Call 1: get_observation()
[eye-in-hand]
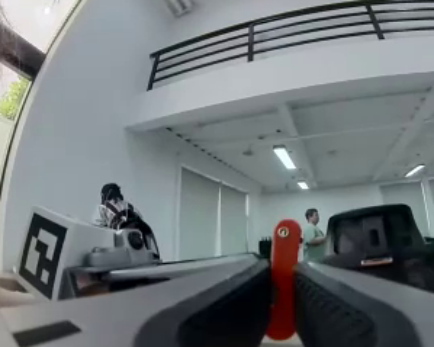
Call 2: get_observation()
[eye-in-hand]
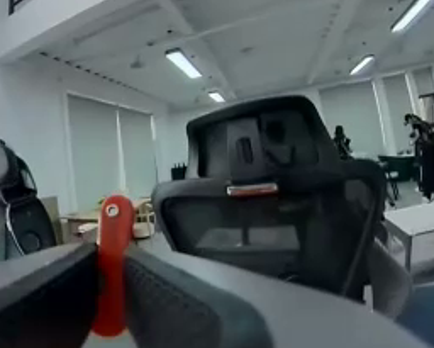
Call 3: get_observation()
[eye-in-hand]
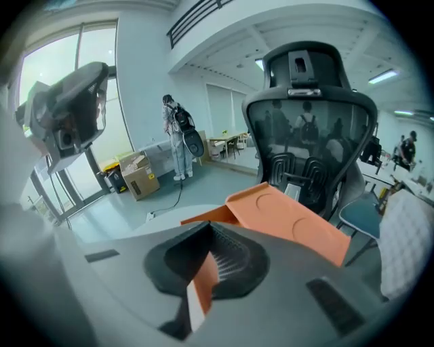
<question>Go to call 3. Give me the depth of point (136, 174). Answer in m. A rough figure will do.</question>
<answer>1.4m</answer>
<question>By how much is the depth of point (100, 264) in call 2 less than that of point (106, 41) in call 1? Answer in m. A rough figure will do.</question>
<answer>2.4m</answer>
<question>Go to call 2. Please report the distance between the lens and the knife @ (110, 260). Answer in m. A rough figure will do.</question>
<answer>0.1m</answer>
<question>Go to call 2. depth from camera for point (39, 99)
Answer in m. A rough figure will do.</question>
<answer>2.6m</answer>
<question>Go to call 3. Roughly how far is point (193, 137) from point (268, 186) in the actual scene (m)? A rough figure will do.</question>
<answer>1.7m</answer>
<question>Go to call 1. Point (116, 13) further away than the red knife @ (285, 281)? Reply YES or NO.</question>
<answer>YES</answer>
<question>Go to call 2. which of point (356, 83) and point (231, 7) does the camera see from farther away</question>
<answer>Point (356, 83)</answer>
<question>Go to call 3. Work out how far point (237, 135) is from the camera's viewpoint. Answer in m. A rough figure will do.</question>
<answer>3.3m</answer>
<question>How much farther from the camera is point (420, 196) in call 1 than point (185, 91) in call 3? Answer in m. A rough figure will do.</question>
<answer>1.6m</answer>
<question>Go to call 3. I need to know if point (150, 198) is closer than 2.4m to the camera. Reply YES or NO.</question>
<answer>YES</answer>
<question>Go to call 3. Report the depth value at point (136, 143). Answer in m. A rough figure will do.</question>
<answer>1.9m</answer>
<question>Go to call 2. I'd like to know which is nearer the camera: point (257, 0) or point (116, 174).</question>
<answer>Point (257, 0)</answer>
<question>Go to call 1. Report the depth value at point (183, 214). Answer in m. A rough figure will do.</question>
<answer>3.8m</answer>
